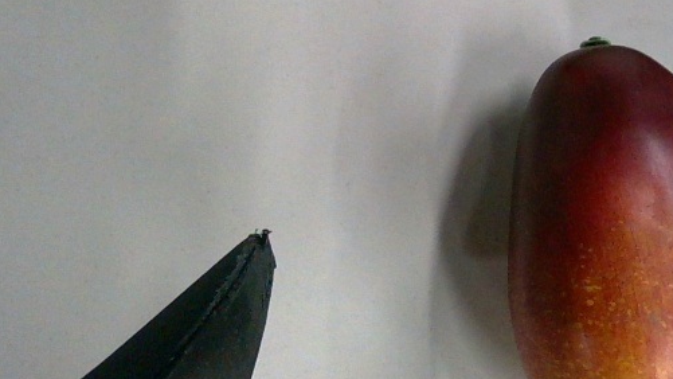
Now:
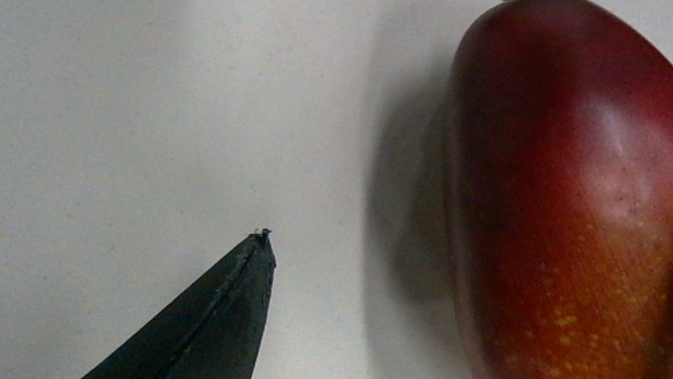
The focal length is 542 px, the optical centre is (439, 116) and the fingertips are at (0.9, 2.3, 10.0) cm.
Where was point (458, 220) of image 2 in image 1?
[521, 207]
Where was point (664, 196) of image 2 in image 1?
out of view
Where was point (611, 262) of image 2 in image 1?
[634, 251]
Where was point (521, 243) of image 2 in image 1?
[567, 227]
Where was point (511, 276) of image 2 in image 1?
[556, 250]
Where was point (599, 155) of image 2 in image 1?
[637, 171]
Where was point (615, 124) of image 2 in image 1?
[653, 150]
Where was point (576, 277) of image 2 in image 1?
[605, 257]
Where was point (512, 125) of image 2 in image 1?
[573, 144]
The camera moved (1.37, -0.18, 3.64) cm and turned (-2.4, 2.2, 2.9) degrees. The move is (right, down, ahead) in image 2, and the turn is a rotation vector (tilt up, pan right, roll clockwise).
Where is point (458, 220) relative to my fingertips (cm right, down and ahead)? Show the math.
Same point in image 1: (521, 207)
Lens distortion: small
Corrected for the turn = (521, 207) rotated by (2.4, -2.2, -2.9) degrees = (503, 180)
Disparity in x = 503 - 458 = 45 px
Pixels from centre = 503 - 439 = 64 px
Depth = (focal length · move right - pixels from centre · move ahead) / disparity = (542 · 1.37 - 64 · 3.64) / 45 = (742.54 - 232.96) / 45 = 509.58 / 45 = 11.3 cm
Right of the camera = (x - centre x) · depth / focal length = (458 - 439) · 11.3 / 542 = 0.4 cm
Down from the camera = (y - centre y) · depth / focal length = (220 - 116) · 11.3 / 542 = 2.2 cm
Offset = (right, down, depth) - fingertips = (0.4, 2.2, 11.3) - (0.9, 2.3, 10.0) = (-0.5, -0.1, 1.3) cm
Between the fingers? maybe
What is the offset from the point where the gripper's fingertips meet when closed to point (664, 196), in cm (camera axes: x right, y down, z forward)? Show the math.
Same point in image 1: out of view, so can't triangulate
Depth by eye ≈ 9.8 cm
Right of the camera = (x - centre x) · depth / focal length = (664 - 439) · 9.8 / 542 = 4.1 cm
Down from the camera = (y - centre y) · depth / focal length = (196 - 116) · 9.8 / 542 = 1.4 cm
Offset = (right, down, depth) - fingertips = (4.1, 1.4, 9.8) - (0.9, 2.3, 10.0) = (3.2, -0.9, -0.2) cm
Between the fingers? maybe
